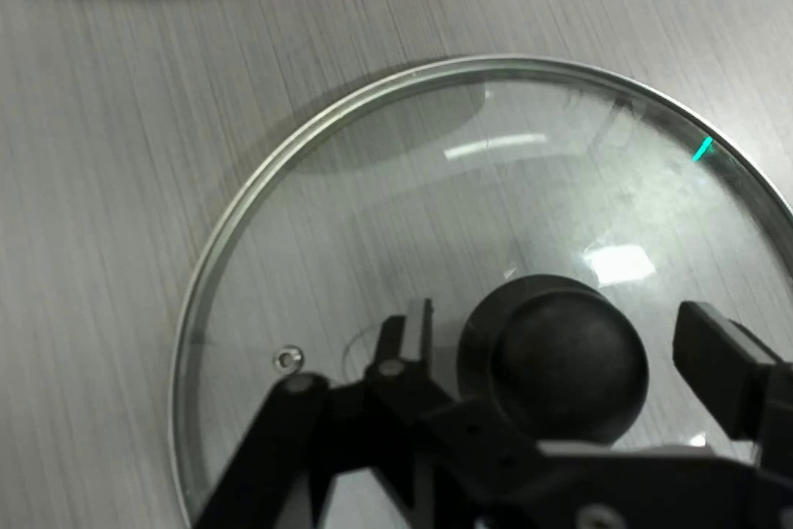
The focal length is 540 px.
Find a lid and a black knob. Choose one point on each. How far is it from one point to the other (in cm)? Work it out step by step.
Lid: pixel (502, 167), depth ≈ 22.4 cm
Black knob: pixel (551, 361), depth ≈ 15.1 cm
Difference in the image plane ≈ 6.8 cm
Depth difference = 22.4 - 15.1 = 7.3 cm
Total distance = √(difference in the image plane² + depth difference²) = √(6.8² + 7.3²) = 10.0 cm
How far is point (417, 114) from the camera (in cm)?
22.4
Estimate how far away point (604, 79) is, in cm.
23.0
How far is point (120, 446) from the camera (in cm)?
19.1
